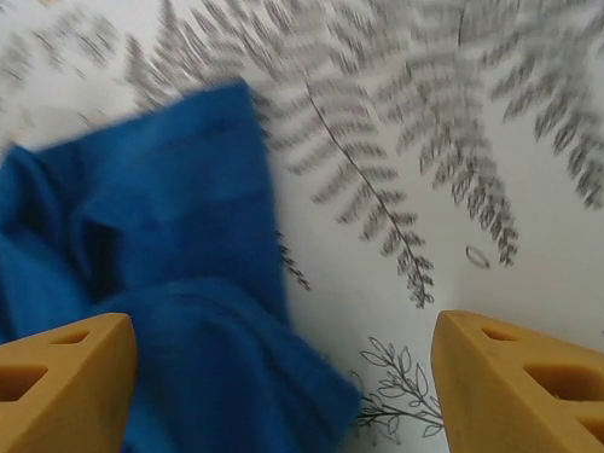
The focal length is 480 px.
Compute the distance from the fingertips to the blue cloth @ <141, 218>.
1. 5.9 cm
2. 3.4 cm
1
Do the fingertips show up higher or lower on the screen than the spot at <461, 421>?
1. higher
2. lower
1
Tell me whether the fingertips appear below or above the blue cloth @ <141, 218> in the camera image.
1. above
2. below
2
